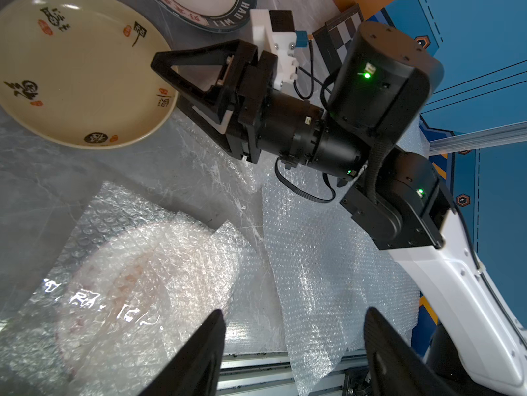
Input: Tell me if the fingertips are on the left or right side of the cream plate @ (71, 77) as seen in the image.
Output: Right
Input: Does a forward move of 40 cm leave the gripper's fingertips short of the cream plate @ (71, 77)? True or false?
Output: False
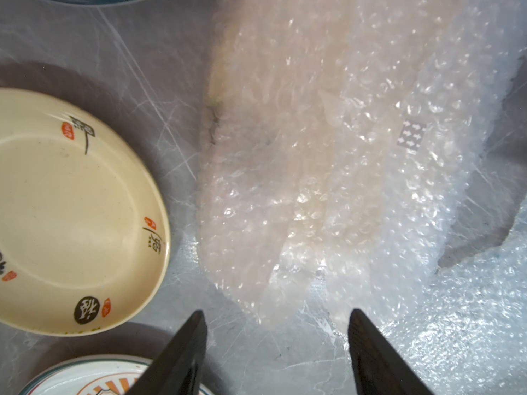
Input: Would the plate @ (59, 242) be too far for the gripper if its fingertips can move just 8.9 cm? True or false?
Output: True
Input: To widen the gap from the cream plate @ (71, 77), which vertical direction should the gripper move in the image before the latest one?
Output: Down
